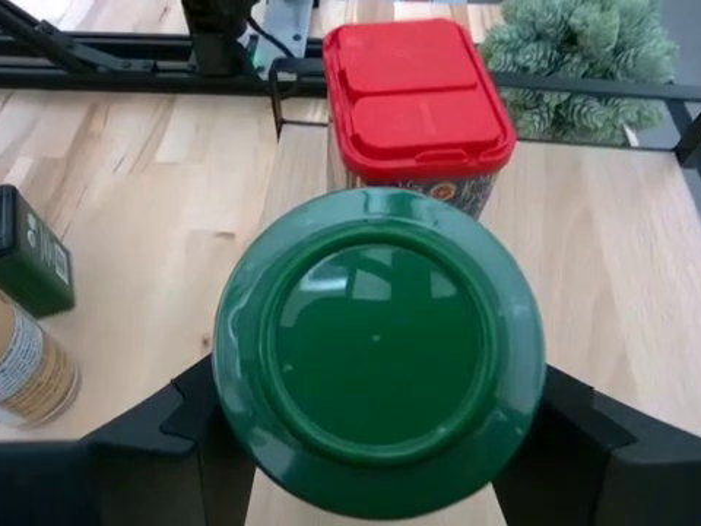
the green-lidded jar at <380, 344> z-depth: 6.3 cm
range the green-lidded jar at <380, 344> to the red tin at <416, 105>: 8.8 cm
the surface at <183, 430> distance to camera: 5.9 cm
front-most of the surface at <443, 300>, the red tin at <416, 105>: the surface at <443, 300>
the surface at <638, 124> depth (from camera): 33.4 cm
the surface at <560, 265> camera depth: 20.4 cm
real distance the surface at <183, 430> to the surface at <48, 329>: 34.1 cm
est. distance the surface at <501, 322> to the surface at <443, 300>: 0.8 cm
